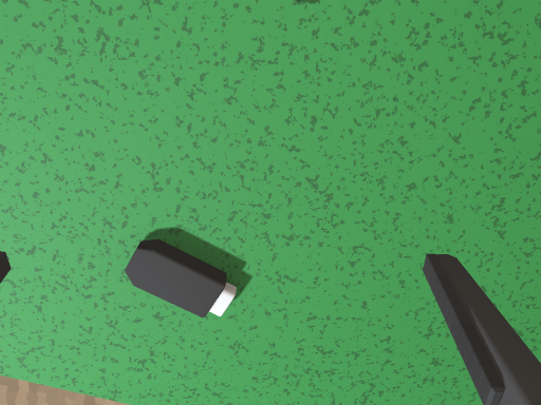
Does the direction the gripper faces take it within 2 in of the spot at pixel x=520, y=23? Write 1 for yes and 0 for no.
0
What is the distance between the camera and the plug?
7.6 in, roughly.
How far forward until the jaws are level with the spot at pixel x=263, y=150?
I'd say 3.3 in.
